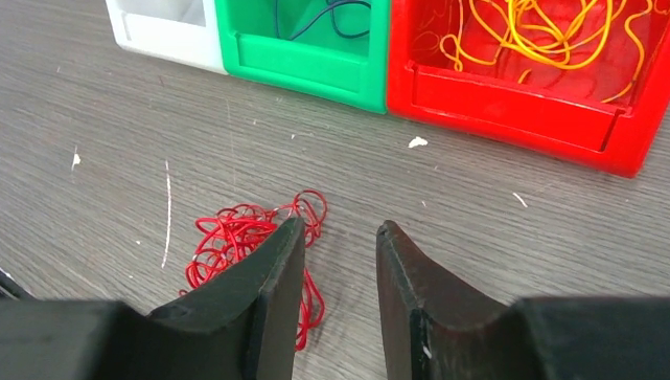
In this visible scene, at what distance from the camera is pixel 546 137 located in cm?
19.9

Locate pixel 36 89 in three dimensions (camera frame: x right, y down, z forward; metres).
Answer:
(-0.287, -0.097, 0.435)

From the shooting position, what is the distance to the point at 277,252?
0.367 feet

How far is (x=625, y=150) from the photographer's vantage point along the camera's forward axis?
18.0cm

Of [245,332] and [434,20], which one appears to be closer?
[245,332]

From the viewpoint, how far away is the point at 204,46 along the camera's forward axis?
0.300 m

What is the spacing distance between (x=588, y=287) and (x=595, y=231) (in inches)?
1.03

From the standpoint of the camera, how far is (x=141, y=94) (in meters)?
0.370

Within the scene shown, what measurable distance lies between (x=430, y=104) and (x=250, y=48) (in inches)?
4.79

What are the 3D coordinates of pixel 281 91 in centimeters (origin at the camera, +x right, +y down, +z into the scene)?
(-3.7, -6.8, 31.3)

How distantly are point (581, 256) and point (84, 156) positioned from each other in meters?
0.361

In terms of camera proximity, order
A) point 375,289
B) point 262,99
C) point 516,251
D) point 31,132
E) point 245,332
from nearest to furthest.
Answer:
1. point 245,332
2. point 516,251
3. point 375,289
4. point 262,99
5. point 31,132

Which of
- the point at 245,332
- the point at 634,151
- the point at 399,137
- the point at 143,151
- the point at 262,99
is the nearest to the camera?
the point at 245,332

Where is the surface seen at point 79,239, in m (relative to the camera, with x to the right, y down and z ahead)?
(-0.186, 0.036, 0.335)

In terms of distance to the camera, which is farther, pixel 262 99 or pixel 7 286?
pixel 7 286

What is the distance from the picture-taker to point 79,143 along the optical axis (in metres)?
0.377

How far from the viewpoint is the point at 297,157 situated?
0.287 m

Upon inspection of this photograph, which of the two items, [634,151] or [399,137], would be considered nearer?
[634,151]

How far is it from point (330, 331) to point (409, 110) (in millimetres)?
121

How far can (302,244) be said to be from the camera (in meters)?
0.132

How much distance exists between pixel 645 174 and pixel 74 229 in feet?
1.204

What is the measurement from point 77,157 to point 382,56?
279mm

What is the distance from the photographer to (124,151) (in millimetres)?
351
